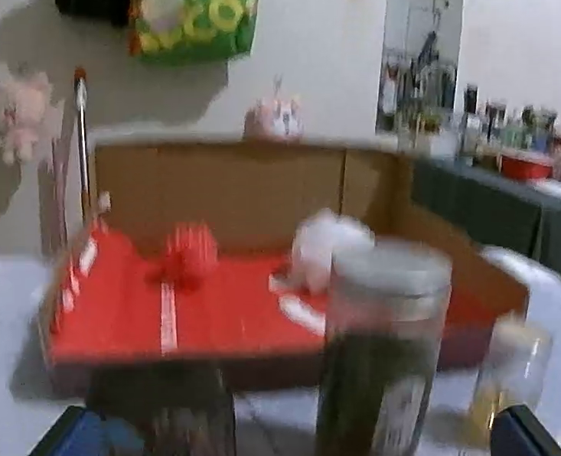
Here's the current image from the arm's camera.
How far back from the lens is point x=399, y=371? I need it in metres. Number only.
0.193
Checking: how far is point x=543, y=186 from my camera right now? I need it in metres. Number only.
1.149
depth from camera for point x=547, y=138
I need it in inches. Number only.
55.1
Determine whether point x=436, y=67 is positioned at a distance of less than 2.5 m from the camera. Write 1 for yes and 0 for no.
1
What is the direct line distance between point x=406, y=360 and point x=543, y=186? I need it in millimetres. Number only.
1181
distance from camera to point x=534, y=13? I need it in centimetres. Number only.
147.6
